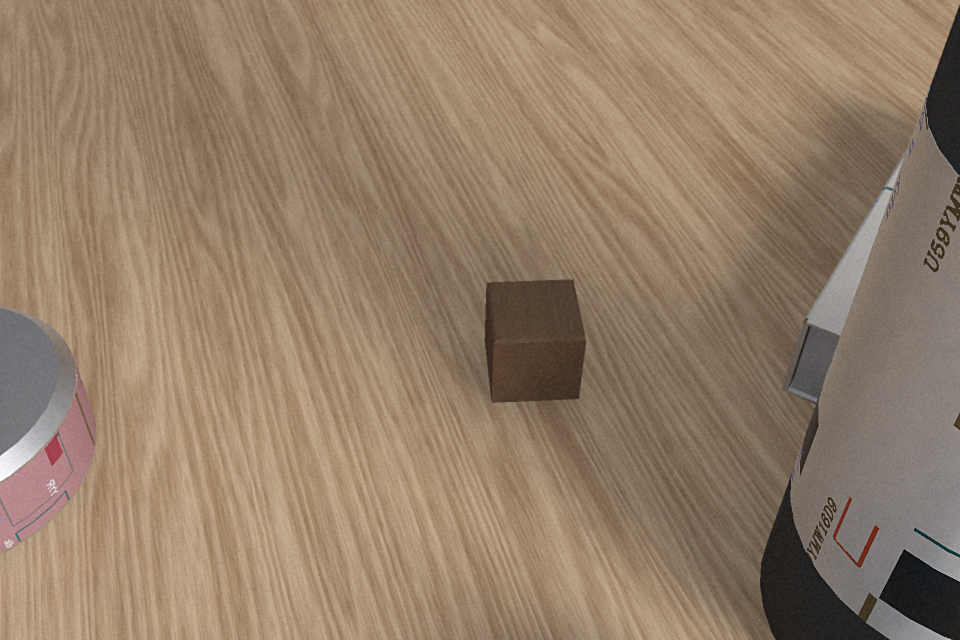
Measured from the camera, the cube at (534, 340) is 0.331 meters away.
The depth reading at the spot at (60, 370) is 0.310 meters.
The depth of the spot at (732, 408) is 0.351 meters.
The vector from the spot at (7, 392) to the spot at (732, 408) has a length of 0.228 meters.
